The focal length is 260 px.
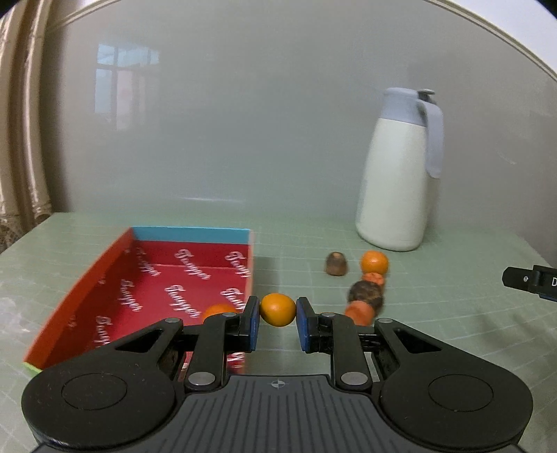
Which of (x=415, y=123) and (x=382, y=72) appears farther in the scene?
(x=382, y=72)

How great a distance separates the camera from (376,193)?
395 mm

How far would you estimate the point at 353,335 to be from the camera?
8.4cm

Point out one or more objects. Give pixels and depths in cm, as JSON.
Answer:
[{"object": "red box", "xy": [167, 279], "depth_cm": 30.9}, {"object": "small orange fruit", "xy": [278, 309], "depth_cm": 13.5}]

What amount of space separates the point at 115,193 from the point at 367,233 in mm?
558

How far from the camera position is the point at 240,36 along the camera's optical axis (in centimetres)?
38.2

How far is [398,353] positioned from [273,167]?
464 mm

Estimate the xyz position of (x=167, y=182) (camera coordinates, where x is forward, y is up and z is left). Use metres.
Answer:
(0.513, 0.125, 0.236)

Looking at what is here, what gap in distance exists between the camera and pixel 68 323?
0.558 ft

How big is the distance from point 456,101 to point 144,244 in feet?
2.130

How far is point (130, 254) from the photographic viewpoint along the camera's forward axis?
0.306m

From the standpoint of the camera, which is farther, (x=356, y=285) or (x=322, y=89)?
(x=322, y=89)

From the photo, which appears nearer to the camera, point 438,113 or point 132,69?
point 438,113

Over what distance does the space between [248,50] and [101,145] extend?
39.1cm

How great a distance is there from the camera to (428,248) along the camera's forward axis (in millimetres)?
429

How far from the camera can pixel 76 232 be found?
0.405m

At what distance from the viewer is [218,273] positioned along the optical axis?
1.090 ft

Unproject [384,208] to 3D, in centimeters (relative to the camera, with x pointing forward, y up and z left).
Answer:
(39.2, 5.1, -17.1)
